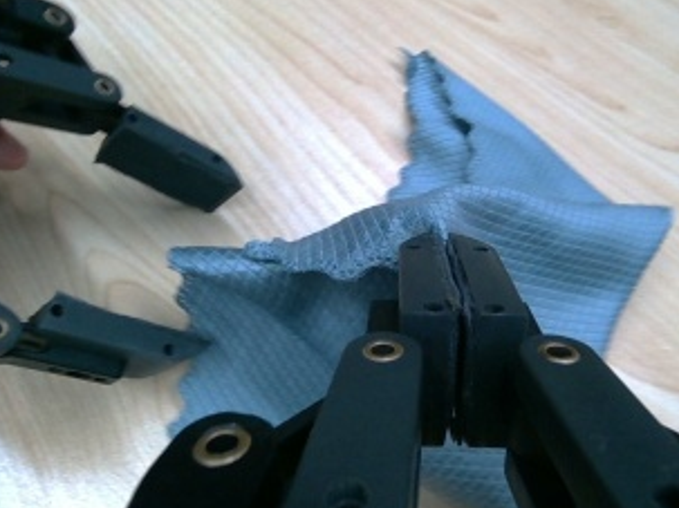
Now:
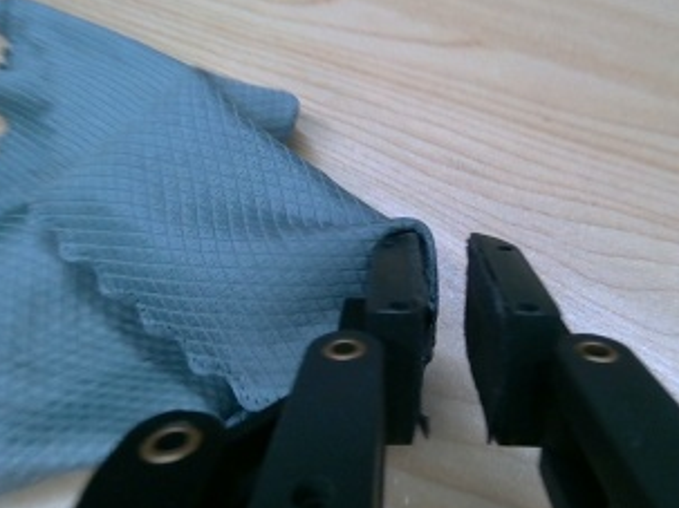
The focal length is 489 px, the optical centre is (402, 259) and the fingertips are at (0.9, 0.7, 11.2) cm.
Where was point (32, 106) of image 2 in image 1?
[442, 153]
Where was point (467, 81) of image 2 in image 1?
out of view
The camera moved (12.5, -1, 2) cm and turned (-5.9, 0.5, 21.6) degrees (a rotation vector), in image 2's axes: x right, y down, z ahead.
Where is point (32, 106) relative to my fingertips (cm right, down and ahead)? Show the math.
In image 1: (442, 153)
Lens distortion: small
Without the rotation = (442, 153) rotated by (5.9, -0.5, -21.6) degrees = (386, 93)
Disparity in x = 386 - 32 = 354 px
Pixels from centre = 386 - 402 = -16 px
Depth = (focal length · move right - pixels from centre · move ahead) / disparity = (489 · 12.5 - (-16) · 2) / 354 = (6112.5 - (-32)) / 354 = 6144.5 / 354 = 17.4 cm
Right of the camera ≈ -13.4 cm
Down from the camera ≈ -5.5 cm
From the fingertips = (right, down, depth) - fingertips = (-13.4, -5.5, 17.4) - (0.9, 0.7, 11.2) = (-14.3, -6.2, 6.2) cm
Between the fingers? no
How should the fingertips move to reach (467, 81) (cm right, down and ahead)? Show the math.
In image 1: out of view, so can't triangulate
Estimated depth ≈ 17.4 cm
Right of the camera = (x - centre x) · depth / focal length = (467 - 402) · 17.4 / 489 = 2.3 cm
Down from the camera = (y - centre y) · depth / focal length = (81 - 259) · 17.4 / 489 = -6.3 cm
From the fingertips = (right, down, depth) - fingertips = (2.3, -6.3, 17.4) - (0.9, 0.7, 11.2) = (1.4, -7.0, 6.2) cm
Between the fingers? no
